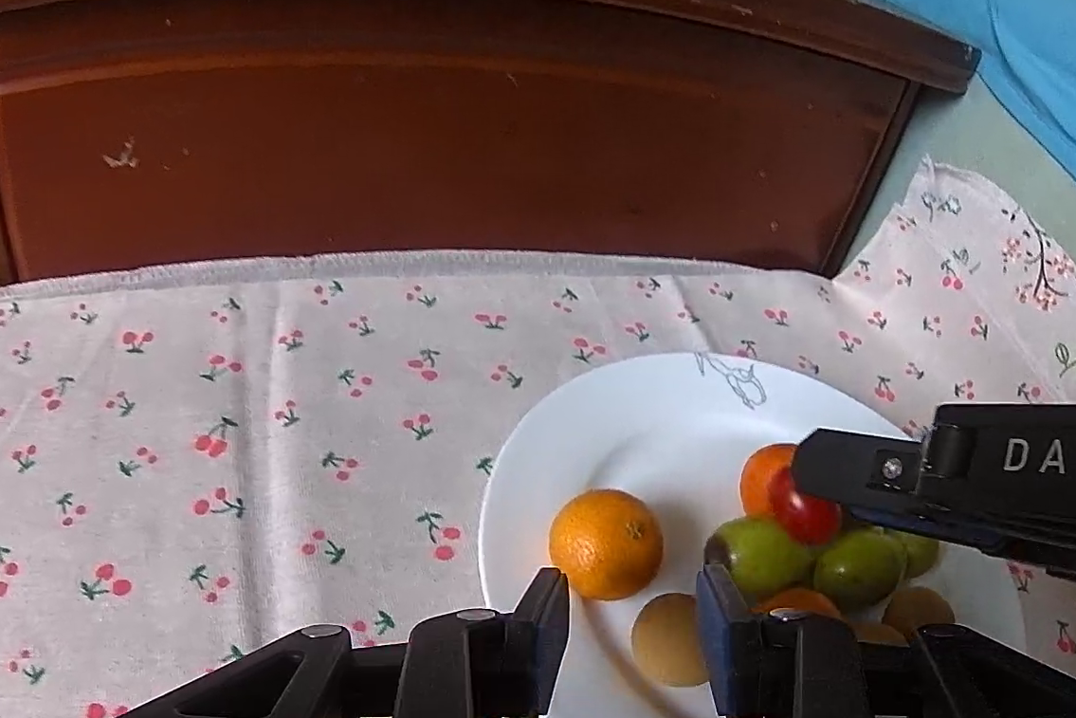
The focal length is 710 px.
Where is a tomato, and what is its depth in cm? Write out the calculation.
Position in the image: (811, 522)
Endpoints: (768, 485), (833, 536)
Size in pixels = sqrt((833 - 768)**2 + (536 - 485)**2) = 83 px
True size ~ 2.8 cm
Depth = focal length * true size / size in pixels = 710 * 2.8 / 83 = 24.0 cm
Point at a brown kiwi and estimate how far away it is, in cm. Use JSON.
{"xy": [664, 637], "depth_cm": 19.0}
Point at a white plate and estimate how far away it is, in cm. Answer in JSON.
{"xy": [664, 428], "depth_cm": 27.2}
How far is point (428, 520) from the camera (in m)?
0.221
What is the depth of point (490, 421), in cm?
25.8
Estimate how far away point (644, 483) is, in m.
0.251
